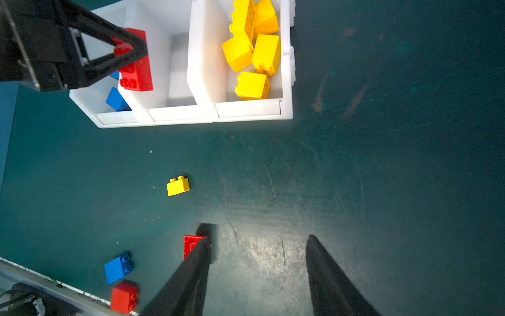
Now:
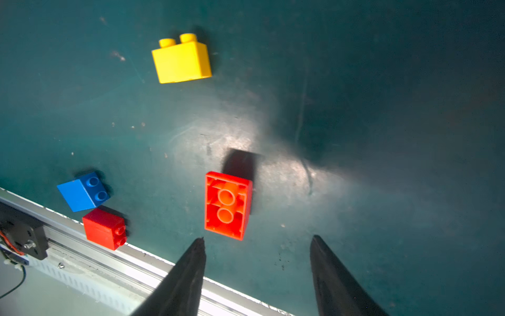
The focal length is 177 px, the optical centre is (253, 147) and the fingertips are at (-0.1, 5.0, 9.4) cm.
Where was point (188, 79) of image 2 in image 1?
[179, 192]
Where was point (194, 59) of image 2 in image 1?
[181, 184]
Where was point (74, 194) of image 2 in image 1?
[113, 268]
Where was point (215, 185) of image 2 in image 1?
[189, 243]
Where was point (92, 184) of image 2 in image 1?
[125, 260]
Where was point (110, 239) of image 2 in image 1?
[126, 303]
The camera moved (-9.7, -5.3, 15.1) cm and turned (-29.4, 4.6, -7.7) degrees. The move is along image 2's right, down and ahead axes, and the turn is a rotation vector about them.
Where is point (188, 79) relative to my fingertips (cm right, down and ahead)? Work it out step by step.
In image 1: (179, 192)
Lens distortion: small
Corrected for the turn = (179, 192) rotated by (29.4, -4.6, 7.7) degrees = (161, 87)
Shift in x = 161 - 188 = -27 px
Pixels from centre = 161 - 253 = -92 px
Depth = (focal length * move right - pixels from centre * move ahead) / shift = (177 * (-9.7) - (-92) * 15.1) / (-27) = (-1716.9 - (-1389.2)) / (-27) = -327.7 / (-27) = 12.1 cm
Right of the camera ≈ -4.4 cm
Down from the camera ≈ -4.4 cm
From the fingertips = (right, down, depth) - fingertips = (-4.4, -4.4, 12.1) - (-0.1, 5.0, 9.4) = (-4.3, -9.4, 2.7) cm
Is that point where the fingertips would close? no
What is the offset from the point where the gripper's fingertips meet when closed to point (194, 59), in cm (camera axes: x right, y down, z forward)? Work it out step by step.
In image 1: (181, 184)
Lens distortion: small
Corrected for the turn = (181, 184) rotated by (29.4, -4.6, 7.7) degrees = (162, 79)
Shift in x = 162 - 194 = -32 px
Pixels from centre = 162 - 253 = -91 px
Depth = (focal length * move right - pixels from centre * move ahead) / shift = (177 * (-9.7) - (-91) * 15.1) / (-32) = (-1716.9 - (-1374.1)) / (-32) = -342.8 / (-32) = 10.7 cm
Right of the camera ≈ -3.5 cm
Down from the camera ≈ -5.0 cm
From the fingertips = (right, down, depth) - fingertips = (-3.5, -5.0, 10.7) - (-0.1, 5.0, 9.4) = (-3.4, -10.0, 1.3) cm
Is that point where the fingertips would close? no
